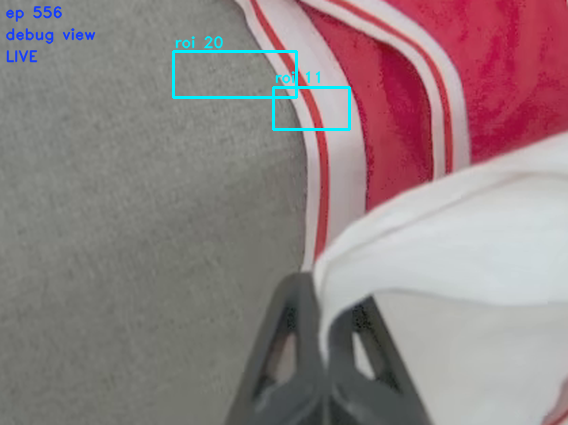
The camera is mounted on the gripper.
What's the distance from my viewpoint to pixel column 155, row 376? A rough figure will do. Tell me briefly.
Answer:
24 cm from the camera.
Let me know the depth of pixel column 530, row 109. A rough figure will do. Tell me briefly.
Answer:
24 cm from the camera.
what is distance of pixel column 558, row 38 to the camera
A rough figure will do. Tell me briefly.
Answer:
Pixel column 558, row 38 sits about 25 cm away.
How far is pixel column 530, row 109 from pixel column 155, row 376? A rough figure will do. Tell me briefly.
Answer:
~17 cm
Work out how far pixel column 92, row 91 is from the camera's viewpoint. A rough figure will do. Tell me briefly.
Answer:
It's roughly 27 cm from the lens.
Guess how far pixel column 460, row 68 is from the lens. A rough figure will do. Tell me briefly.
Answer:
The depth is 25 cm.
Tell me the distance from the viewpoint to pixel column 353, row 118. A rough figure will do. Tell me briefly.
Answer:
The camera is 25 cm from pixel column 353, row 118.
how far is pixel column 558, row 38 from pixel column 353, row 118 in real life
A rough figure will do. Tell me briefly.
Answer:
9 cm or so.
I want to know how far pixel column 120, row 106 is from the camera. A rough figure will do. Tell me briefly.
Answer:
Close to 27 cm.
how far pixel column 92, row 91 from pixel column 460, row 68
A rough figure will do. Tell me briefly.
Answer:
14 cm or so.
